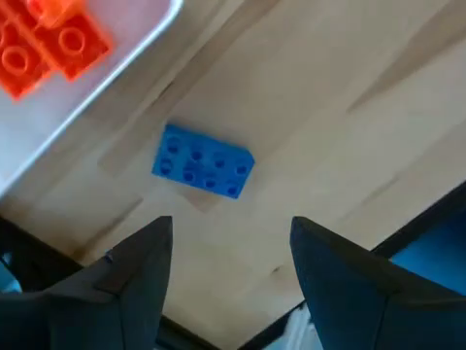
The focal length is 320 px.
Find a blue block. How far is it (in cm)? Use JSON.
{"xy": [203, 161], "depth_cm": 20.9}
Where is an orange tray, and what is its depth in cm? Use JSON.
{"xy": [41, 117], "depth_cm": 20.3}
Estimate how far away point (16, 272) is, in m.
0.213
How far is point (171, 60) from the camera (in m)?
0.199
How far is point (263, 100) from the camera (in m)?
0.215
